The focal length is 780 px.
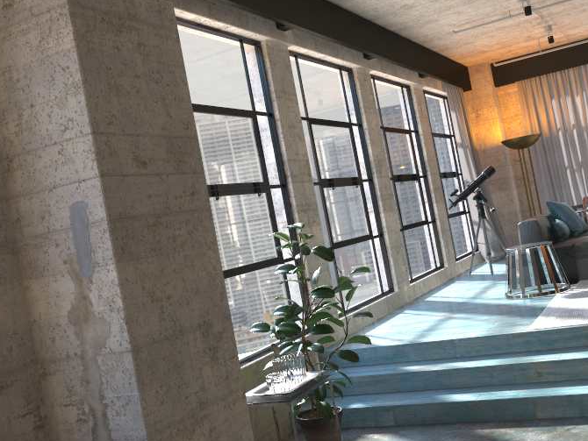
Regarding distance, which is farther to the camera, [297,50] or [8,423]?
[297,50]

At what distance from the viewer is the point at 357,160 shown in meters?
8.44

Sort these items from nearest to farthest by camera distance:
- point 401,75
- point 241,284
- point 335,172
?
point 241,284 < point 335,172 < point 401,75

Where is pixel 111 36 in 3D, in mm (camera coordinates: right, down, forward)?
(-884, -895, 3732)

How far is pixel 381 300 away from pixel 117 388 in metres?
4.95

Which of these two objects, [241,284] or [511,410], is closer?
[511,410]

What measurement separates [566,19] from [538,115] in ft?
8.21

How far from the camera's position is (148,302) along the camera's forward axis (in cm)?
363

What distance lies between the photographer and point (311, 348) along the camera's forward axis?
510cm

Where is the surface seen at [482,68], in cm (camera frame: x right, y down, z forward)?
(312, -252, 1314)

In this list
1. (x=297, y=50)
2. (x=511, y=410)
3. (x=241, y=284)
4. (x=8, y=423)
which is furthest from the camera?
(x=297, y=50)

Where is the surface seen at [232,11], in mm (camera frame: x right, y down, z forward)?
(-486, -1638, 6085)

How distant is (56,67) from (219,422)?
1.94 m

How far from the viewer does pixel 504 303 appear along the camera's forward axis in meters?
7.47

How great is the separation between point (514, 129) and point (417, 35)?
4129 mm

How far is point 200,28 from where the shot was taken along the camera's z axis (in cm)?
583

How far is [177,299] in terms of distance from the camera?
3.85 m

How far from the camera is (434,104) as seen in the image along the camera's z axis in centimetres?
1195

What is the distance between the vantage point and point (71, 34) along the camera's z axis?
348cm

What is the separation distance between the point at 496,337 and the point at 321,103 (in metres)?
3.05

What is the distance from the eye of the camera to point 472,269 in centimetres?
1153

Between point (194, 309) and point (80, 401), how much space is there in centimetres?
73

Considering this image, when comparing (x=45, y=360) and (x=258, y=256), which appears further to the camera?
(x=258, y=256)
